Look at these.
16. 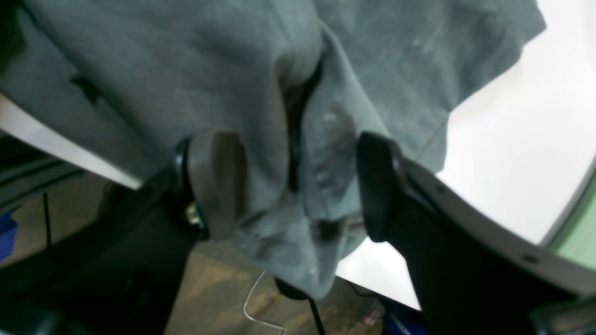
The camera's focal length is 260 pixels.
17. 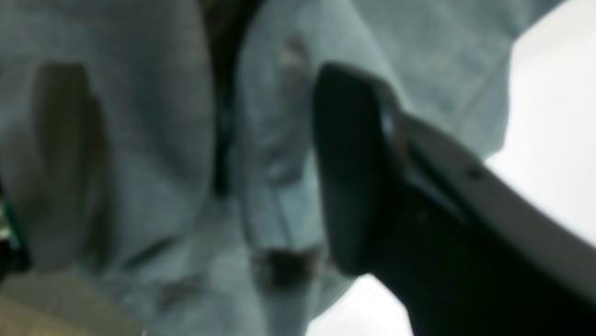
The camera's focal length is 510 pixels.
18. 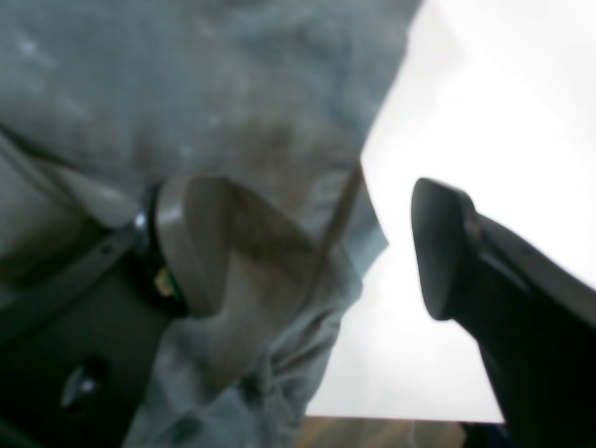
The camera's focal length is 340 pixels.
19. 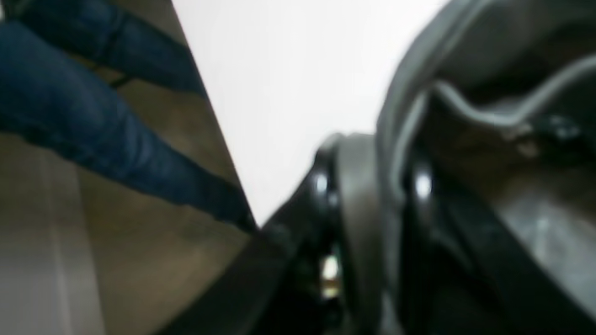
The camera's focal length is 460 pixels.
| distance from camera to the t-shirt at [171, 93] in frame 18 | 104 mm |
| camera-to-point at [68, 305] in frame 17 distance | 888 mm |
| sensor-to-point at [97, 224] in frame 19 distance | 1546 mm |
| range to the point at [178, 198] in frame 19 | 993 mm |
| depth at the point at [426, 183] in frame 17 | 80 mm |
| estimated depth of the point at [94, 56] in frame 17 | 103 mm |
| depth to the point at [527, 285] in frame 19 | 63 mm |
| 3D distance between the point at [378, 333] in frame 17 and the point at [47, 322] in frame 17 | 876 mm |
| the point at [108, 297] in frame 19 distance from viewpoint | 1440 mm |
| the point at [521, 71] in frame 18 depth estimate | 125 mm |
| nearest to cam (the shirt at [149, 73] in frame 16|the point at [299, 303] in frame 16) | the shirt at [149, 73] in frame 16 |
